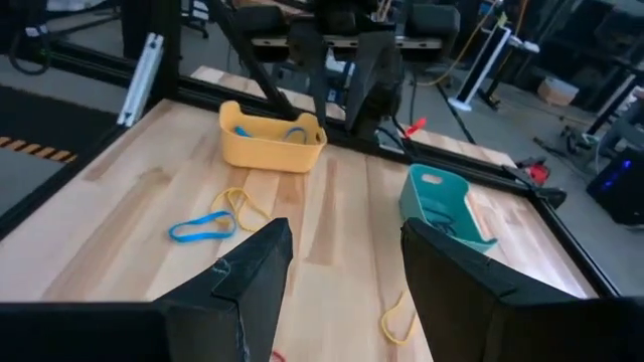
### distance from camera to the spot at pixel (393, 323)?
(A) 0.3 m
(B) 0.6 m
A

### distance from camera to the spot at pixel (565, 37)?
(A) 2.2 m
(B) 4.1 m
B

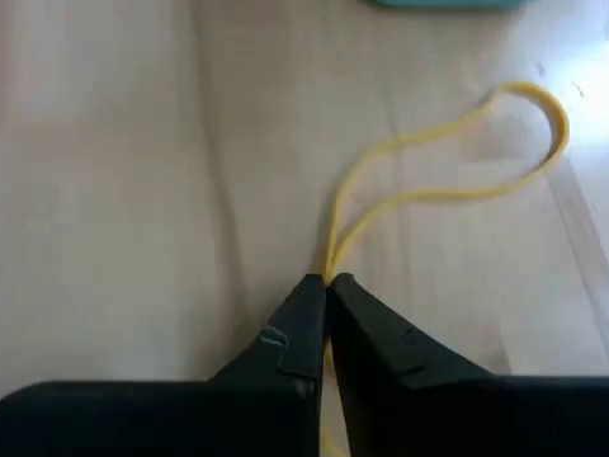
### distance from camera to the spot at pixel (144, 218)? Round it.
0.1 m

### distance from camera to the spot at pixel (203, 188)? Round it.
0.1 m

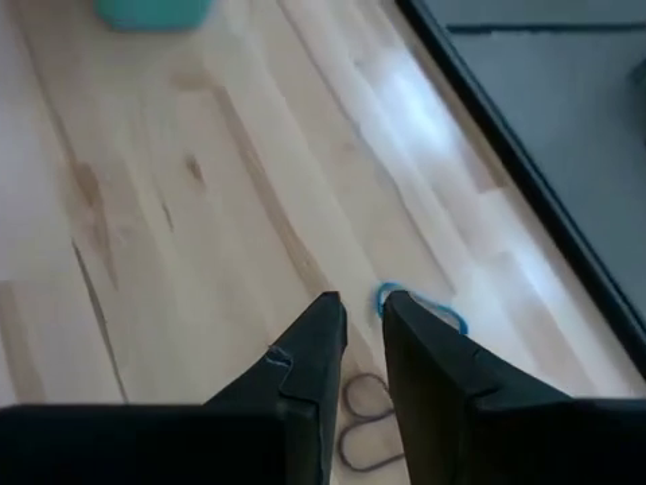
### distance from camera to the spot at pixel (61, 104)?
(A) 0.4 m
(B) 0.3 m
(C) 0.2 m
B

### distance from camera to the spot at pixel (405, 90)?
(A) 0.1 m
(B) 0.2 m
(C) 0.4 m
C

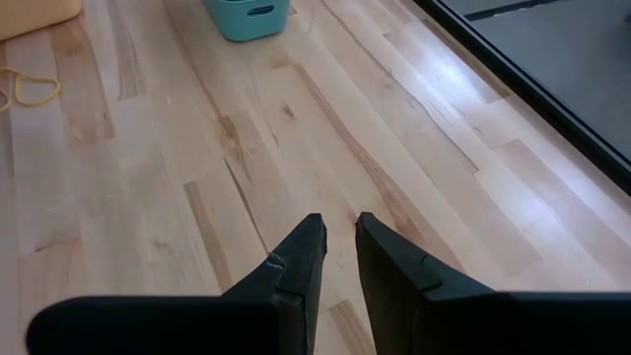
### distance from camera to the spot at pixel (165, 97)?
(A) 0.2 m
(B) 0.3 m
B

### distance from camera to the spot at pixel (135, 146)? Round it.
0.3 m

